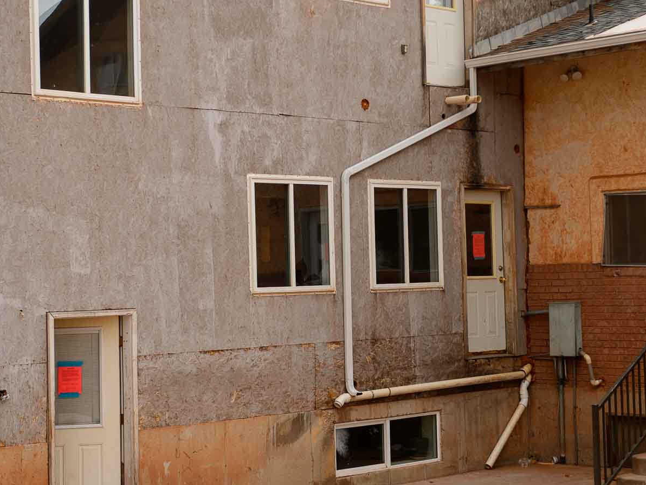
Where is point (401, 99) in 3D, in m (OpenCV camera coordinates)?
(0.92, -1.69, 13.81)

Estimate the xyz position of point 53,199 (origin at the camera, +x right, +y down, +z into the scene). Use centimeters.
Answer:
(-247, -39, 1092)

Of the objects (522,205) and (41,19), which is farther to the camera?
(522,205)

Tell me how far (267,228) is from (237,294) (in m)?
0.82

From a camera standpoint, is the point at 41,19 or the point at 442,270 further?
the point at 442,270

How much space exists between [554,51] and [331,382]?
4.57m

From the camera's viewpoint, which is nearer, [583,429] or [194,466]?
[194,466]

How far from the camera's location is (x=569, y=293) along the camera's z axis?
14727mm

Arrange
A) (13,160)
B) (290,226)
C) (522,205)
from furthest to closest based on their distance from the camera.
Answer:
(522,205) → (290,226) → (13,160)

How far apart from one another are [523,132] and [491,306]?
230 centimetres

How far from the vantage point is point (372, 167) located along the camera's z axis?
44.2 feet

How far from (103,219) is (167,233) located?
2.36 feet

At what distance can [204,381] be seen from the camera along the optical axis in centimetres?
1190

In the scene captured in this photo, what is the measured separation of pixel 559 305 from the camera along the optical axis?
14410 millimetres

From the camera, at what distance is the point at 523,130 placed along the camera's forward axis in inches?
597

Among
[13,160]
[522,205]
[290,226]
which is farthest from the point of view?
[522,205]

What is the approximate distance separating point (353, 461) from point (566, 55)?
523cm

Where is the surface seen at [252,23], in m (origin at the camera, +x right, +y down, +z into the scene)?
(-0.75, -2.31, 12.41)

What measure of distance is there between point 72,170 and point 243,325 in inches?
96.6

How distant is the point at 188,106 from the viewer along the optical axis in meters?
11.9

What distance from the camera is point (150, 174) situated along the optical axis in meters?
11.6

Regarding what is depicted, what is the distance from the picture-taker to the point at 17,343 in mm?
10661

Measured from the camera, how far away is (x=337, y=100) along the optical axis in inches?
519
